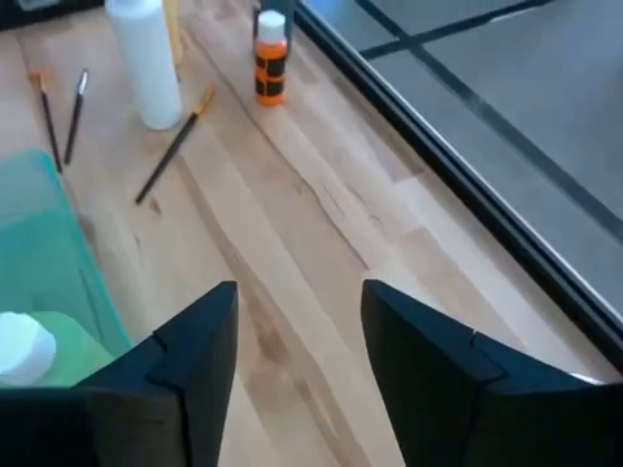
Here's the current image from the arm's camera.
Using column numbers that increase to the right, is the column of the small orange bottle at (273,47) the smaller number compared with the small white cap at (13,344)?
no
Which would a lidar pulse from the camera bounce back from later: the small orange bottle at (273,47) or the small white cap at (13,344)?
the small orange bottle
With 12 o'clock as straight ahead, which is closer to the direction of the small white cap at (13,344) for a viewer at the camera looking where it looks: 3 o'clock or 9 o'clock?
9 o'clock
